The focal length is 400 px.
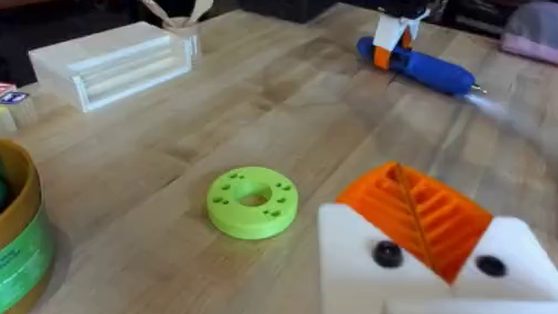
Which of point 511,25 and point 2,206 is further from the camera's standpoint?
point 511,25

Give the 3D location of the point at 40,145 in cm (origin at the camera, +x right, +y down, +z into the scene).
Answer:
(-28.3, -1.4, 48.9)

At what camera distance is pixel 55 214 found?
1.305 feet

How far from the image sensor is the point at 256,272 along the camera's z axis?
1.136 feet

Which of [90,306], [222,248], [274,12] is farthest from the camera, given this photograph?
[274,12]

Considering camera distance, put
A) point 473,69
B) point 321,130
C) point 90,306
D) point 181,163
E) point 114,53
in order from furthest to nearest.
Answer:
1. point 473,69
2. point 114,53
3. point 321,130
4. point 181,163
5. point 90,306

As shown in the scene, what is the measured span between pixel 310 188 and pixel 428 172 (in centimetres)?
14.8

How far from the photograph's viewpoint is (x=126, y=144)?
0.50 m

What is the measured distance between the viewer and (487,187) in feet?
1.48

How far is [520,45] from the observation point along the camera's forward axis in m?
0.77

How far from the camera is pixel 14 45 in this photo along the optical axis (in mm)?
2873

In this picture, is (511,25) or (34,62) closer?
(34,62)

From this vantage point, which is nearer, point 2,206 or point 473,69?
point 2,206

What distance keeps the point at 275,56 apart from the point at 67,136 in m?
0.37

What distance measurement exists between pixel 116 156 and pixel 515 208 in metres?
0.45

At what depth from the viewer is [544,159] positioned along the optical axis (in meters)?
0.50

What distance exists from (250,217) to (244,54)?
43.7cm

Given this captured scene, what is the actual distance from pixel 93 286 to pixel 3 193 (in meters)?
0.10

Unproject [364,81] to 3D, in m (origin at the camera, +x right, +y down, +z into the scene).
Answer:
(0.142, -0.125, 0.662)

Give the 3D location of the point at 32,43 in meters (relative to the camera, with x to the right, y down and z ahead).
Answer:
(-1.740, -0.804, 2.924)

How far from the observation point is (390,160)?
48.5cm

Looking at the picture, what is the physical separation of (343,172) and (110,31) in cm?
45.3

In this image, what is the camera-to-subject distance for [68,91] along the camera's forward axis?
552 mm
